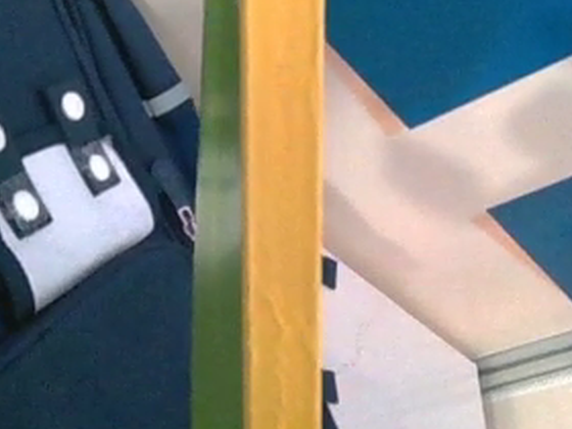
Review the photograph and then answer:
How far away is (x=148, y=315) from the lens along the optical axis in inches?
15.01

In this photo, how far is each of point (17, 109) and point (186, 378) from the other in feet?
0.489

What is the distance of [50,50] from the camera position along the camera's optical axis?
394 mm

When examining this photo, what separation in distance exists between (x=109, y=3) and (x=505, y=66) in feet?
0.849

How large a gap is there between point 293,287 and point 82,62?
1.249ft

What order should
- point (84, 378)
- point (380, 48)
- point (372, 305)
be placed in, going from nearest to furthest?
point (84, 378) → point (380, 48) → point (372, 305)

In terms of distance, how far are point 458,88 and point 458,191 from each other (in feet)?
0.379

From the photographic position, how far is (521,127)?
1.902ft

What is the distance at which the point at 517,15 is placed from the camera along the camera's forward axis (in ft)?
1.622

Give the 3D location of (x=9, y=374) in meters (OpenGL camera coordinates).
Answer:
(-0.104, -0.060, -0.299)

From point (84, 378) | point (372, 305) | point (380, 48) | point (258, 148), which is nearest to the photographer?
point (258, 148)

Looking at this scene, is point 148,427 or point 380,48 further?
point 380,48

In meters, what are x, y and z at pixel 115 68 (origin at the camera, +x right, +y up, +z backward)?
(-0.093, 0.080, -0.436)

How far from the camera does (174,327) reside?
15.56 inches

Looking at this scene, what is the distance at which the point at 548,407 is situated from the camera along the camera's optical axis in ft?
2.795

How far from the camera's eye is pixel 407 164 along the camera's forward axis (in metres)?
0.610

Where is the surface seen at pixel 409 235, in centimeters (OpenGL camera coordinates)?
(10.5, -1.8, -68.8)

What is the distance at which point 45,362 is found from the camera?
31.6 cm

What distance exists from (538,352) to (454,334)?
0.097 metres

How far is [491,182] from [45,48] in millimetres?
372

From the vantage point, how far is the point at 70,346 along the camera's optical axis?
331mm

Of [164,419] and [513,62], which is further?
[513,62]
